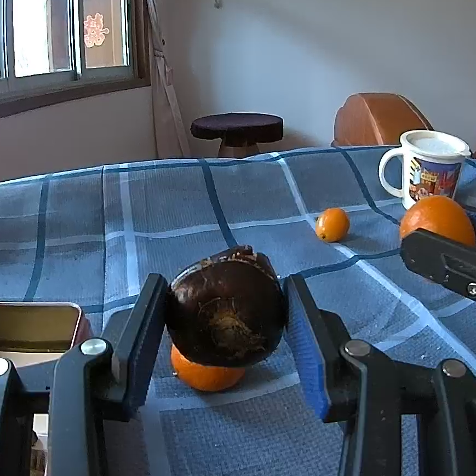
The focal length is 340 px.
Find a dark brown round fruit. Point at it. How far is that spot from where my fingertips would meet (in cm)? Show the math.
Where the fingertips would meet: pixel (221, 283), depth ≈ 13.1 cm
Dark brown round fruit: pixel (225, 311), depth ≈ 10.3 cm
Ahead = object depth − fingertip depth = 10.3 − 13.1 = -2.8 cm
Right of the fingertips ≈ 0.2 cm
Down from the fingertips ≈ 0.2 cm
Total distance = √(ahead² + right² + down²) = √((-2.8)² + 0.2² + 0.2²) = 2.8 cm
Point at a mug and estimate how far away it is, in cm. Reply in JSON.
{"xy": [433, 155], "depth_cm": 34.3}
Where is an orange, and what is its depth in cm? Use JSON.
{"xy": [205, 378], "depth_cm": 17.1}
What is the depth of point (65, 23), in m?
1.557
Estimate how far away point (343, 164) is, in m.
0.454
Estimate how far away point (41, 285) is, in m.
0.280
